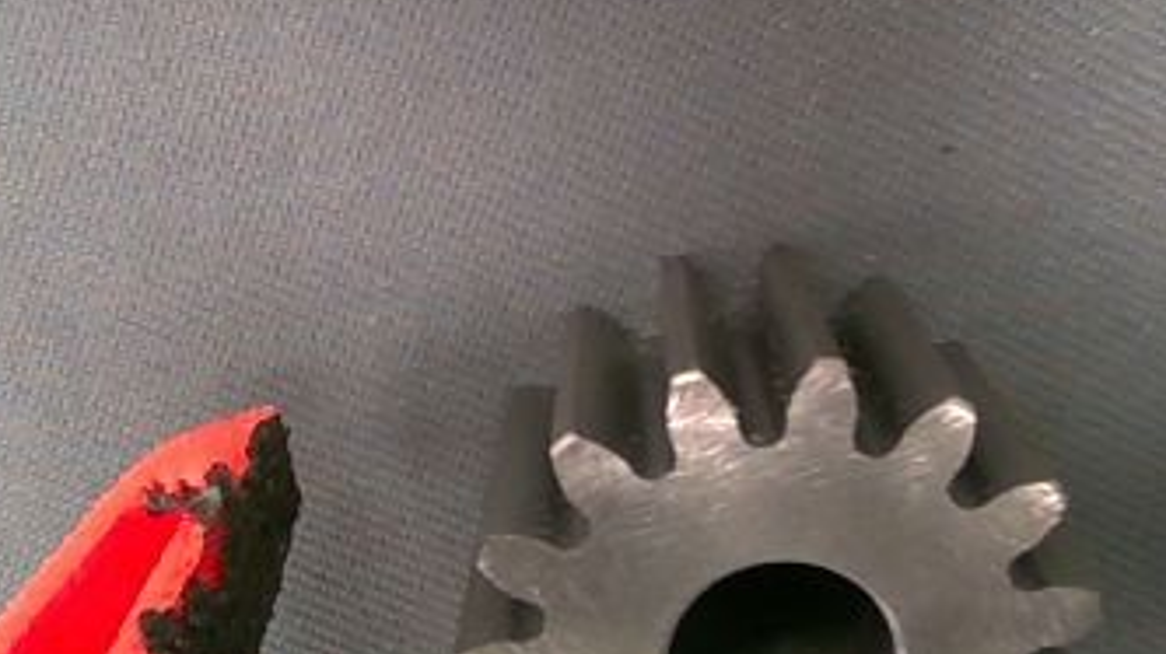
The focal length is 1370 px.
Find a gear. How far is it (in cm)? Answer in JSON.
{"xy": [751, 624], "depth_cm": 9.9}
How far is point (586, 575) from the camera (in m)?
0.085
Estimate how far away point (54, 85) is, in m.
0.102
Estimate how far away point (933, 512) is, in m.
0.084
